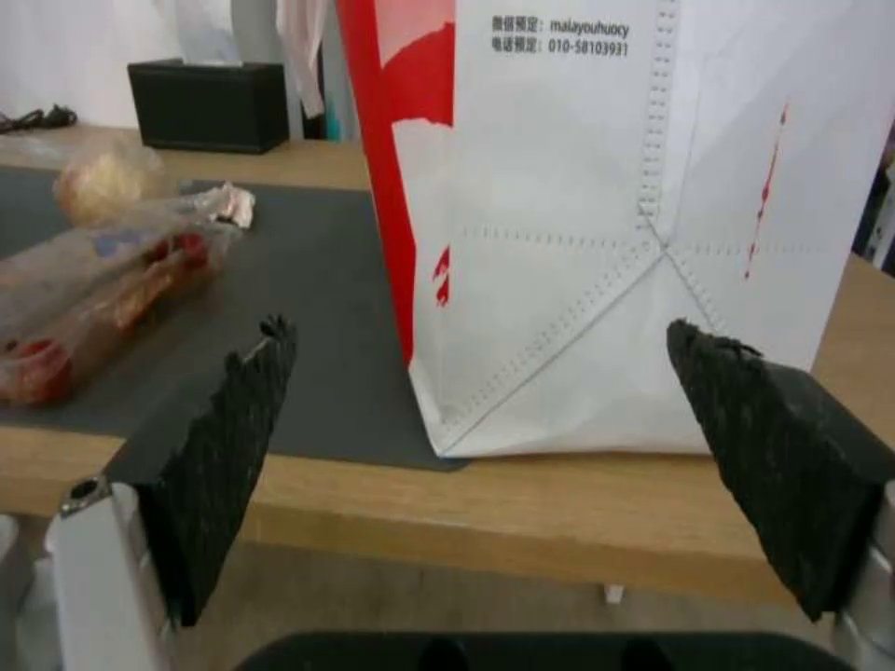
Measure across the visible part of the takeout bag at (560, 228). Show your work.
True size: about 23.4 cm
Opposite edges: (379, 228), (854, 228)
Size in pixels = 854 - 379 = 475 px
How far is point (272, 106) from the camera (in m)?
0.766
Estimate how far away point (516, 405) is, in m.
0.236
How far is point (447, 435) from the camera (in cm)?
24.7
